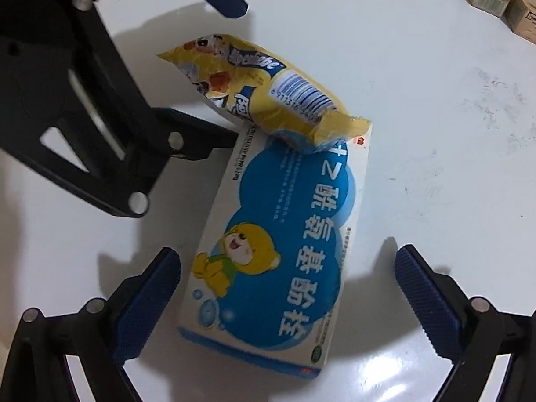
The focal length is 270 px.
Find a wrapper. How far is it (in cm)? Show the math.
Pixel: (263, 91)
Edges: (250, 121), (281, 58)
Apparent span = sqrt((281 - 250)**2 + (121 - 58)**2) = 70 px
Real span ~ 2.9 cm
Distance = focal length * real span / apparent span = 270 * 2.9 / 70 = 11.2 cm
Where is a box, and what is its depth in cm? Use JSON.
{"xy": [285, 244], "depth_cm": 9.8}
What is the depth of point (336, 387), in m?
0.094
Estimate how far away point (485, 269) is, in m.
0.107
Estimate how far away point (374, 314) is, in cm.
10.6
